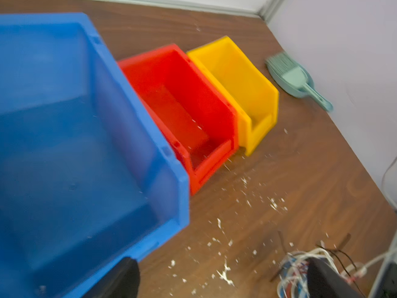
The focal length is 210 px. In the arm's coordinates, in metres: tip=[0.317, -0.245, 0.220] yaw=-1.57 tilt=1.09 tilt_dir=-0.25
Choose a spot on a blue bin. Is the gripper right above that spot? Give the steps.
Blue bin: at (20, 137)
Spot straight below the gripper: (147, 277)
Error right in the image ≈ -0.173 m
Error up in the image ≈ 0.132 m
Image right, in the arm's axes = (cos(yaw), sin(yaw)) = (cos(-1.57), sin(-1.57)) = (0.001, -1.000)
Image up, in the arm's axes = (-sin(yaw), cos(yaw)) = (1.000, 0.001)
Move = error right × image right + error up × image up = -0.173 × (0.001, -1.000) + 0.132 × (1.000, 0.001) = (0.132, 0.173) m
Target = tip + move = (0.317, -0.245) + (0.132, 0.173) = (0.449, -0.072) m
Length of the move = √(0.132² + 0.173²) = 0.218 m
Lined up (within 0.02 m)? 0.218 ≥ 0.02, so no
